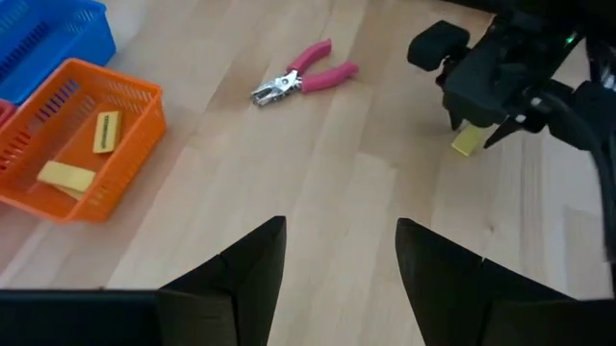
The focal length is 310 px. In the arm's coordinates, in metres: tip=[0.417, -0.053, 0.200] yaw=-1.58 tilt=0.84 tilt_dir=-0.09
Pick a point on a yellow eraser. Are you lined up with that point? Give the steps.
Yellow eraser: at (110, 119)
Going straight down, the gripper lands at: (304, 298)
Gap right in the picture ≈ -0.222 m
Gap up in the picture ≈ 0.185 m
Picture right, in the arm's axes = (cos(yaw), sin(yaw)) = (cos(-1.58), sin(-1.58)) = (-0.009, -1.000)
Picture up, in the arm's axes = (-sin(yaw), cos(yaw)) = (1.000, -0.009)
Move = gap right × picture right + gap up × picture up = -0.222 × (-0.009, -1.000) + 0.185 × (1.000, -0.009) = (0.187, 0.220) m
Goal = tip + move = (0.417, -0.053) + (0.187, 0.220) = (0.604, 0.167) m
Length of the move = √(0.187² + 0.220²) = 0.289 m
Lined up (within 0.02 m)? 0.289 ≥ 0.02, so no
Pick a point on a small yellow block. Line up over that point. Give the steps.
Small yellow block: at (469, 139)
Going straight down, the gripper lands at: (304, 298)
Gap right in the picture ≈ 0.193 m
Gap up in the picture ≈ 0.177 m
Picture right, in the arm's axes = (cos(yaw), sin(yaw)) = (cos(-1.58), sin(-1.58)) = (-0.009, -1.000)
Picture up, in the arm's axes = (-sin(yaw), cos(yaw)) = (1.000, -0.009)
Move = gap right × picture right + gap up × picture up = 0.193 × (-0.009, -1.000) + 0.177 × (1.000, -0.009) = (0.175, -0.195) m
Goal = tip + move = (0.417, -0.053) + (0.175, -0.195) = (0.592, -0.248) m
Length of the move = √(0.175² + (-0.195)²) = 0.262 m
Lined up before the move (within 0.02 m)? 0.262 ≥ 0.02, so no
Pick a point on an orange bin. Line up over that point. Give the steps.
Orange bin: at (48, 133)
Going straight down, the gripper lands at: (304, 298)
Gap right in the picture ≈ -0.271 m
Gap up in the picture ≈ 0.158 m
Picture right, in the arm's axes = (cos(yaw), sin(yaw)) = (cos(-1.58), sin(-1.58)) = (-0.009, -1.000)
Picture up, in the arm's axes = (-sin(yaw), cos(yaw)) = (1.000, -0.009)
Move = gap right × picture right + gap up × picture up = -0.271 × (-0.009, -1.000) + 0.158 × (1.000, -0.009) = (0.160, 0.270) m
Goal = tip + move = (0.417, -0.053) + (0.160, 0.270) = (0.577, 0.217) m
Length of the move = √(0.160² + 0.270²) = 0.314 m
Lined up before the move (within 0.02 m)? 0.314 ≥ 0.02, so no
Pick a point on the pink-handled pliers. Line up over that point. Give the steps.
Pink-handled pliers: at (283, 86)
Going straight down, the gripper lands at: (304, 298)
Gap right in the picture ≈ -0.029 m
Gap up in the picture ≈ 0.241 m
Picture right, in the arm's axes = (cos(yaw), sin(yaw)) = (cos(-1.58), sin(-1.58)) = (-0.009, -1.000)
Picture up, in the arm's axes = (-sin(yaw), cos(yaw)) = (1.000, -0.009)
Move = gap right × picture right + gap up × picture up = -0.029 × (-0.009, -1.000) + 0.241 × (1.000, -0.009) = (0.241, 0.027) m
Goal = tip + move = (0.417, -0.053) + (0.241, 0.027) = (0.658, -0.026) m
Length of the move = √(0.241² + 0.027²) = 0.243 m
Lined up before the move (within 0.02 m)? 0.243 ≥ 0.02, so no
